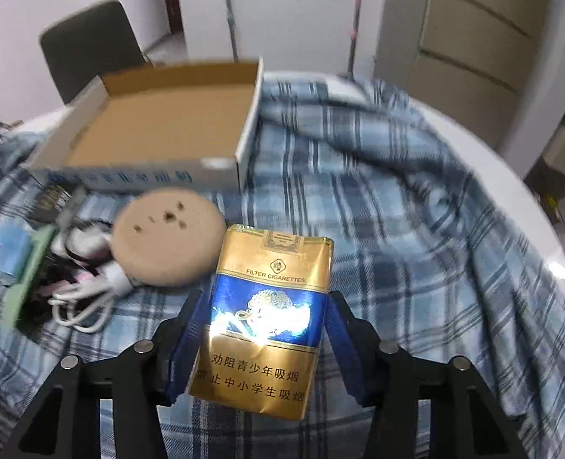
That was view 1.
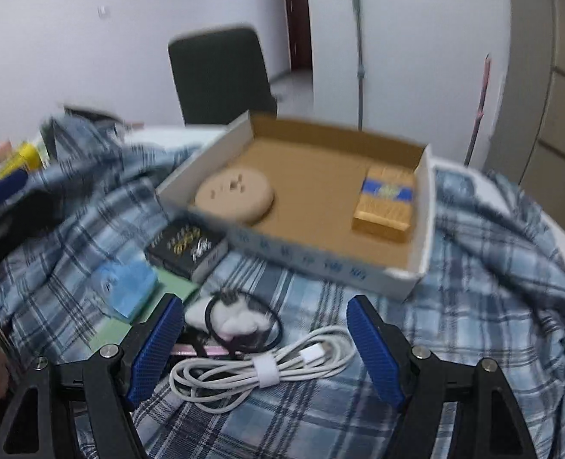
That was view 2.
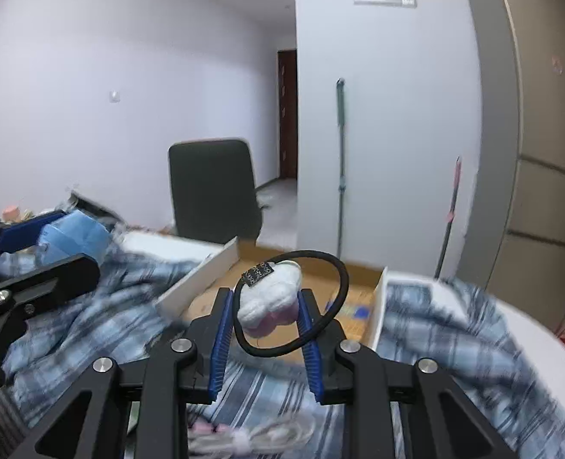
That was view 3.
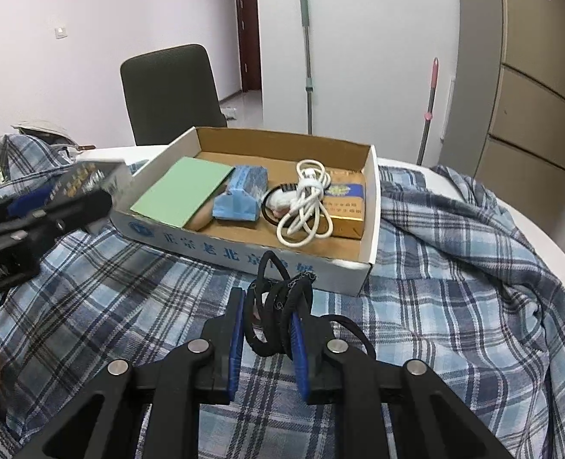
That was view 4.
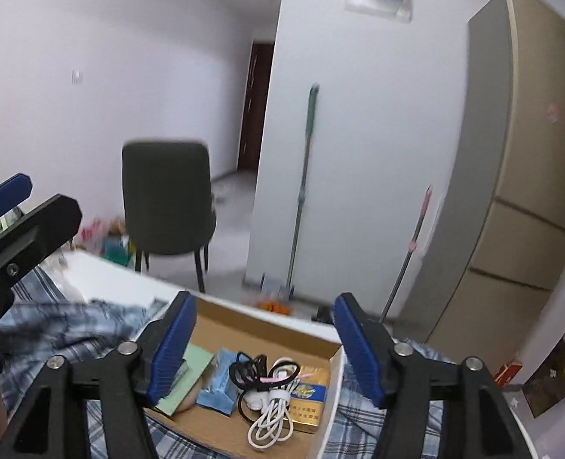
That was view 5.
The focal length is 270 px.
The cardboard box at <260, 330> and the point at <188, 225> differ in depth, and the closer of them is the cardboard box at <260, 330>.
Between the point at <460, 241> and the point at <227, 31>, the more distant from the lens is the point at <227, 31>.
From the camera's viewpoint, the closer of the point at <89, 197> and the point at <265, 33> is the point at <89, 197>.
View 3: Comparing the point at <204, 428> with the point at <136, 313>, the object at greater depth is the point at <136, 313>.
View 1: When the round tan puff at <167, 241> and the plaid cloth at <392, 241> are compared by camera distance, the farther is the plaid cloth.
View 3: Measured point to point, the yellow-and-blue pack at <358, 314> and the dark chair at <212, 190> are 92.3 centimeters apart.
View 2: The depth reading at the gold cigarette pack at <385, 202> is 23.3 centimeters.
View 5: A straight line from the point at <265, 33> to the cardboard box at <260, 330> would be 425.6 centimeters long.
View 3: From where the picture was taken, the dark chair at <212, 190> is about 108.8 centimeters away.
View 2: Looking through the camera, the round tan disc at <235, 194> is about 26.2 centimeters away.
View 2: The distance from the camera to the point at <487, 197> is 27.6 centimeters.
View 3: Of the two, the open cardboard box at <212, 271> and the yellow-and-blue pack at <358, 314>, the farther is the open cardboard box.
